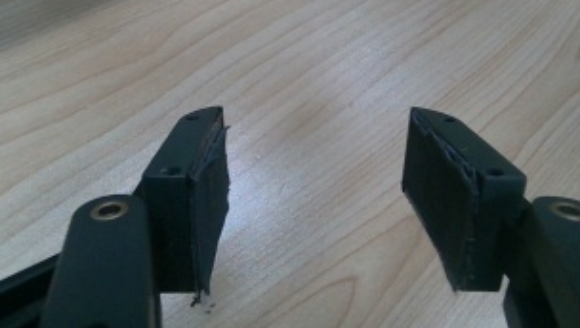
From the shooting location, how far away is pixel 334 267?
0.149 m

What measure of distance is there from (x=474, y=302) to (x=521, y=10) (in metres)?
0.168

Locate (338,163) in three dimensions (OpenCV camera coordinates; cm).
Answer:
(1.9, -0.1, 16.7)

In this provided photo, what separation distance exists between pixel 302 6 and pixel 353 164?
0.085 metres

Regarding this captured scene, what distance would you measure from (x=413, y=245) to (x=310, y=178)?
46 mm

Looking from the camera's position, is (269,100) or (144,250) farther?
(269,100)

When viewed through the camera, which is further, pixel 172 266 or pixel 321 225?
pixel 321 225

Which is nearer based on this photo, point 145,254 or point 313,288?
point 145,254

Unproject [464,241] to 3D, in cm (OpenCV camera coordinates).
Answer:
(3.5, 1.5, 8.2)

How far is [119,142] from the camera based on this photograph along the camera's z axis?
0.506 feet

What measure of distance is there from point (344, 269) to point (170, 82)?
10.0cm

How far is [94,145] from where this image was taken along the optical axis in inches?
5.97

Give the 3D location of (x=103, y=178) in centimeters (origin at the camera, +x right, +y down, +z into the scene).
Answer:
(-6.6, 0.5, 14.8)

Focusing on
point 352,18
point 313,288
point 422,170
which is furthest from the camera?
point 352,18

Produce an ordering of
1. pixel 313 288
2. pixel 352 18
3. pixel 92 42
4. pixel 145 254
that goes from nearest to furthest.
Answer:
1. pixel 145 254
2. pixel 313 288
3. pixel 92 42
4. pixel 352 18

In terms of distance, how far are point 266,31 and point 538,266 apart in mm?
152

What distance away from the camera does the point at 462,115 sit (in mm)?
189

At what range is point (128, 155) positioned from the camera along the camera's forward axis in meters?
0.153

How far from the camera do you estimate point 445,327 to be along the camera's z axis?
0.483 feet

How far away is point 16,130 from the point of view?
0.149m

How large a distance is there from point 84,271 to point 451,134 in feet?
0.252

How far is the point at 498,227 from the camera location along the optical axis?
0.261 ft

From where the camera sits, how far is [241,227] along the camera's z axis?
0.489 feet
